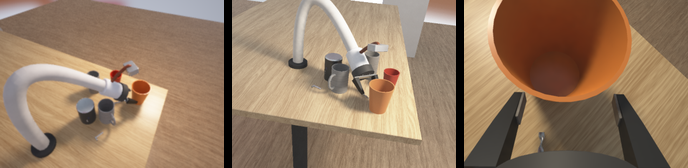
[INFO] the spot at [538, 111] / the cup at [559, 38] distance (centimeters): 8.4
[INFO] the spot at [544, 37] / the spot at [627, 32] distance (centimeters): 9.4
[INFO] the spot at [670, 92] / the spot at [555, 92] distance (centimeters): 15.1
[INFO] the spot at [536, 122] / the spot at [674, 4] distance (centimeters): 164.1
